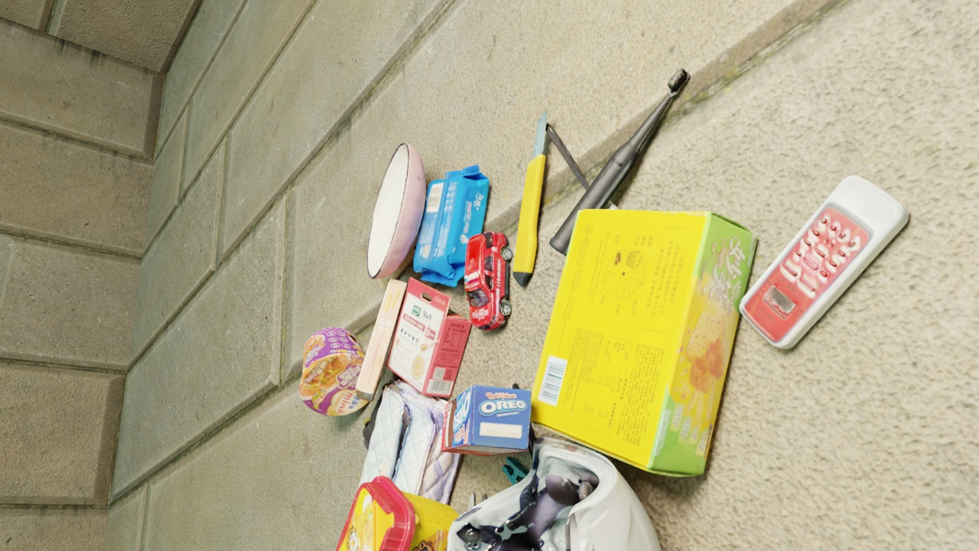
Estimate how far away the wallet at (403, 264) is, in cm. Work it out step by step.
Edges: (417, 233), (376, 281)
Actual span ≈ 9.5 cm
Span in the image = √((417 - 376)² + (281 - 233)²) = 63 px
Focal length ≈ 700 px
Distance from the camera = focal length × actual span / span in the image = 700 × 9.5 / 63 = 105.6 cm
